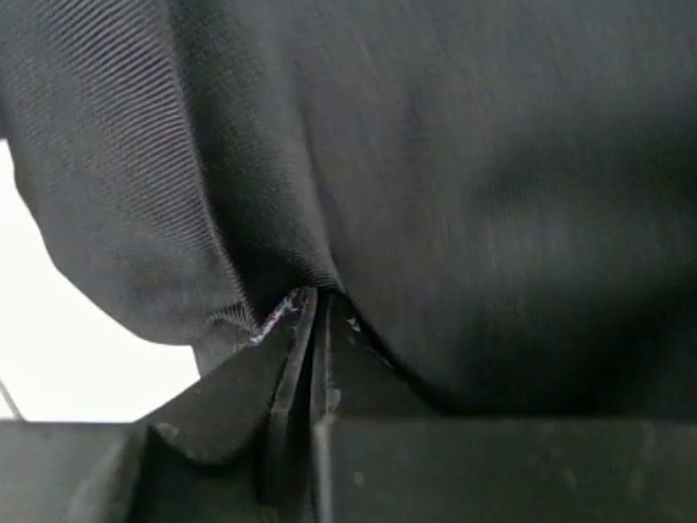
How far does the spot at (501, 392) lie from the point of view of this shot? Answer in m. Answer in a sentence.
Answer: The spot at (501, 392) lies at roughly 0.121 meters from the camera.
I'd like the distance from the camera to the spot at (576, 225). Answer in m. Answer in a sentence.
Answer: The depth of the spot at (576, 225) is 0.108 meters.
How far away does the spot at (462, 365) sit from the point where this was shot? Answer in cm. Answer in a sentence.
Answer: Looking through the camera, the spot at (462, 365) is about 12.2 centimeters away.
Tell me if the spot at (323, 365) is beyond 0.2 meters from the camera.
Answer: no
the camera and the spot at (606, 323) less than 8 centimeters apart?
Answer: no
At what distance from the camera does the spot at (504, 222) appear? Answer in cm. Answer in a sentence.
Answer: The estimated depth of the spot at (504, 222) from the camera is 11.2 centimeters.
